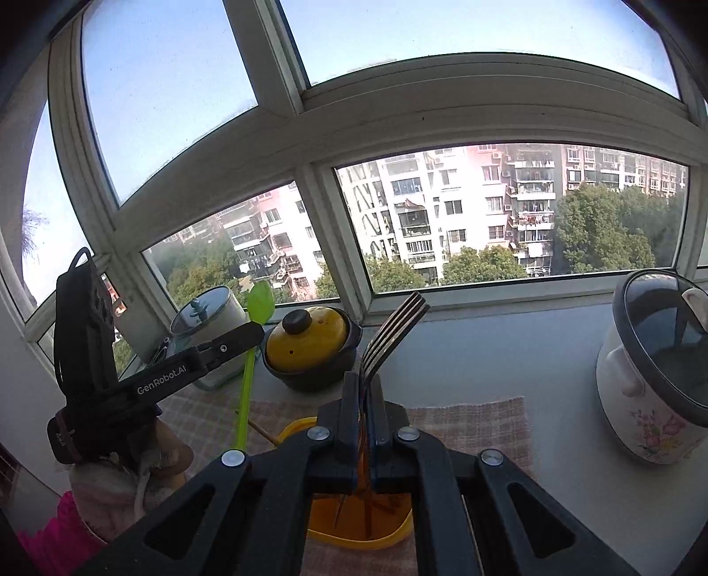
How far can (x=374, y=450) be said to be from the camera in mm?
74

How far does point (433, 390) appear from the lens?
15.72 inches

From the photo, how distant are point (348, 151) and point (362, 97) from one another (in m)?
0.097

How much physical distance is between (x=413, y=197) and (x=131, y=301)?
0.883 m

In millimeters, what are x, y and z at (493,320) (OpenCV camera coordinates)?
(260, 22, 475)

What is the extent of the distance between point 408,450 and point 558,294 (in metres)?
0.548

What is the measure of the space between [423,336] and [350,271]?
187 millimetres

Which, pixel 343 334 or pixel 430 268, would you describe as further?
pixel 430 268

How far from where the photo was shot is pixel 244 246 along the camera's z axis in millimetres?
591

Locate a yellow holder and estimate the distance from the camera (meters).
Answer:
(354, 527), 0.256 meters

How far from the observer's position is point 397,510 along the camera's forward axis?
0.260 metres

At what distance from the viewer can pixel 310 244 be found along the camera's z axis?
1.814 ft

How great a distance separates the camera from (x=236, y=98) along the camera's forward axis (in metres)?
0.337

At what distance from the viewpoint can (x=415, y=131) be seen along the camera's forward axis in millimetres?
318

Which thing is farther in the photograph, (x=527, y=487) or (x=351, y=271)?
(x=351, y=271)

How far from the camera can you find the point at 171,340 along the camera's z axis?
2.540 feet

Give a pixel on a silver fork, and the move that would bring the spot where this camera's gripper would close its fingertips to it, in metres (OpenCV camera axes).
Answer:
(390, 337), offset (0.013, -0.024, -0.015)

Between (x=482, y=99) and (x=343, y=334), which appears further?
(x=343, y=334)

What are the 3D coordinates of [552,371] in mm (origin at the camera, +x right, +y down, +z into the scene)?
(311, 100, 344)
